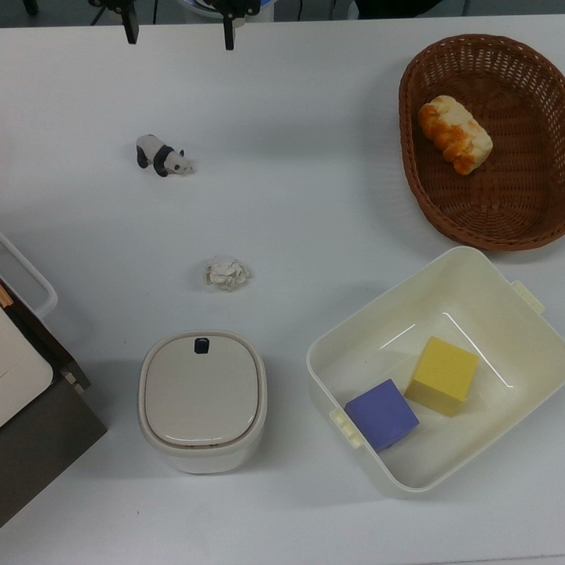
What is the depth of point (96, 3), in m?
0.620
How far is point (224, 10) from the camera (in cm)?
61.7
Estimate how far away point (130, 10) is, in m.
0.635
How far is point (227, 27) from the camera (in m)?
0.636
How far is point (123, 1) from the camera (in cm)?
61.7
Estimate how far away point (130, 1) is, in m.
0.617
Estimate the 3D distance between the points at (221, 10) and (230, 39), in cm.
3.5
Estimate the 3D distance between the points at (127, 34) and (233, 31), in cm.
10.0
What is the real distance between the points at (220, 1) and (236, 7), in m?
0.017
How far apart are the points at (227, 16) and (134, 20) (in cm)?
9.6
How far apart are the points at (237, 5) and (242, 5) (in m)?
0.010
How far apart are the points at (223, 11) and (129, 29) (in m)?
0.095
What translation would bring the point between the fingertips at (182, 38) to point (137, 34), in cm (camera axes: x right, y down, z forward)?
-4.2, -0.3, -0.1
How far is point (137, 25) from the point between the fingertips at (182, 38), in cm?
4.4
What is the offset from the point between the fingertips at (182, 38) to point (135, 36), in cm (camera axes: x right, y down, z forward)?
-4.3, 0.1, -0.9
